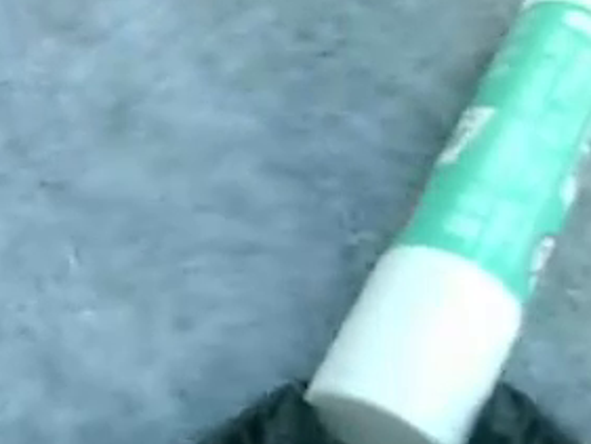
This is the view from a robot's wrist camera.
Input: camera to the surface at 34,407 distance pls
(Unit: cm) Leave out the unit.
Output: 12.7
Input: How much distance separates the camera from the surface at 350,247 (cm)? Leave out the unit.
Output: 13.7
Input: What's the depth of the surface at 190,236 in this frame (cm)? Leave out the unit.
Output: 13.9
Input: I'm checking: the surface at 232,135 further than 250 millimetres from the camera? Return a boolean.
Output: false
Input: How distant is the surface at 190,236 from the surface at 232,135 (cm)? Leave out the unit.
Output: 1.9
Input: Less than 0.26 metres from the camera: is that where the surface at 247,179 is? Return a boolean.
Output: true
